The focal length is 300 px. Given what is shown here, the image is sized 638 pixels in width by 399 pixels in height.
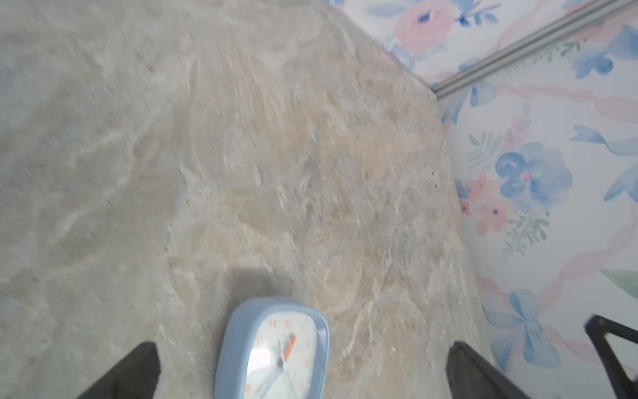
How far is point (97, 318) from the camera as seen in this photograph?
0.660ft

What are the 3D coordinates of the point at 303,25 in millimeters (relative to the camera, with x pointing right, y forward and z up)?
(-25, 451, 252)

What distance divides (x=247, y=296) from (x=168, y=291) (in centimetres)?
7.4

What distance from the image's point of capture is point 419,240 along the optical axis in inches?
22.28

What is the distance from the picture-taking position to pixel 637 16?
2.023ft

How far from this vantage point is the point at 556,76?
0.701m

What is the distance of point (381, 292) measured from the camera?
0.443 meters

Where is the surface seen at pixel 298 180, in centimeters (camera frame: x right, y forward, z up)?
(-2.6, 37.1, 2.3)

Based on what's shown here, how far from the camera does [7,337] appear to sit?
169mm

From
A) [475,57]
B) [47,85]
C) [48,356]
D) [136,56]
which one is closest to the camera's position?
[48,356]

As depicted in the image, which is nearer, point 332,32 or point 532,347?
point 332,32

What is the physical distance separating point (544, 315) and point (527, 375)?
128 mm

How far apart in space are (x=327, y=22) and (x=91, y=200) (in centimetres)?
44.7

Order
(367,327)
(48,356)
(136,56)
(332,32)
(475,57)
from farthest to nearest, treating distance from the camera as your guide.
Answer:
(475,57)
(332,32)
(367,327)
(136,56)
(48,356)

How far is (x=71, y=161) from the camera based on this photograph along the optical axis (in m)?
0.207

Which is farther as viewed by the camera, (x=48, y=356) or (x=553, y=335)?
(x=553, y=335)

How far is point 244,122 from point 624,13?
817 millimetres

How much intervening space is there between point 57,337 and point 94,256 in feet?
0.161

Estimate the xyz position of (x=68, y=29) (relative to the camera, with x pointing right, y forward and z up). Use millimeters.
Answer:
(-197, 221, 125)

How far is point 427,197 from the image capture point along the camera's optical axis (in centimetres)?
63.3

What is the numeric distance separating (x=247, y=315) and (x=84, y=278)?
11.8 centimetres

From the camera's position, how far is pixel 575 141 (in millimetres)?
667

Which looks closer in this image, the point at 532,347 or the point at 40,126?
the point at 40,126
